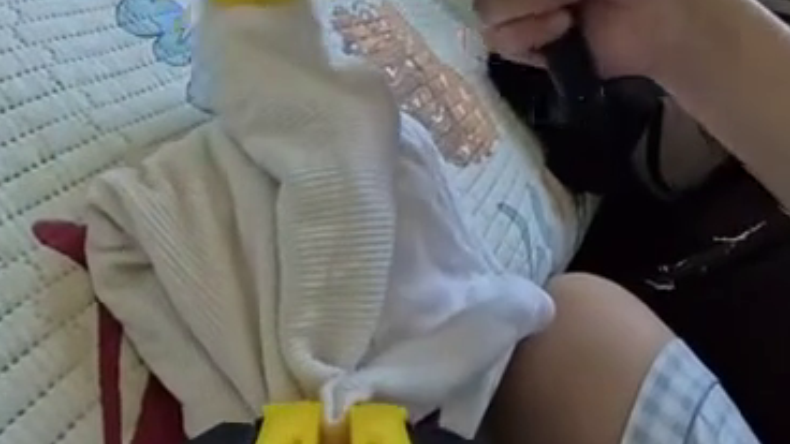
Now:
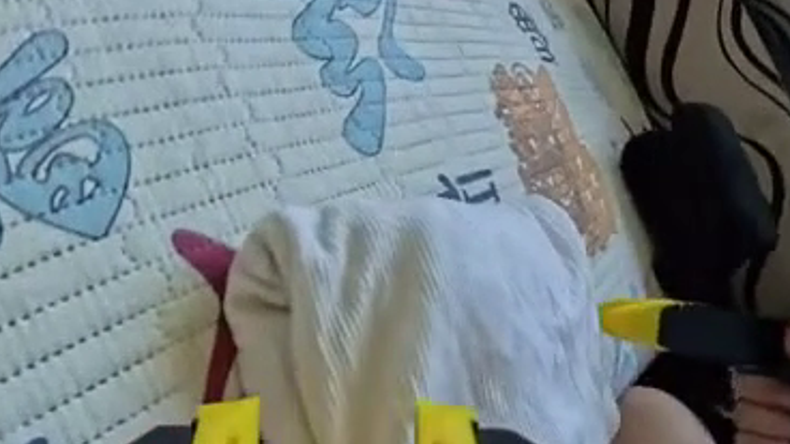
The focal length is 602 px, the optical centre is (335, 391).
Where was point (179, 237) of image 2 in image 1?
[39, 228]
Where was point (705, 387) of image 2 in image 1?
[633, 265]
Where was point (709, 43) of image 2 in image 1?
out of view
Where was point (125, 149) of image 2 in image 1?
out of view
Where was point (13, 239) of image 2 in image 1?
out of view
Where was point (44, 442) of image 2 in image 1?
out of view
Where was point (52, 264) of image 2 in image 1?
out of view
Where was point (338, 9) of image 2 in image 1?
out of view
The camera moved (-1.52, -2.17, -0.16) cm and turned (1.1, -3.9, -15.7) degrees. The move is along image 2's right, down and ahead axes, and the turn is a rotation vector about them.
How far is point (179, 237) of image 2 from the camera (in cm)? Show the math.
In image 1: (39, 228)
Lens distortion: too large to triangulate
Depth ~ 17.8 cm
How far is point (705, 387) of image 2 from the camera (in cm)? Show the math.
In image 1: (633, 265)
Lens distortion: too large to triangulate
Depth ~ 57.4 cm
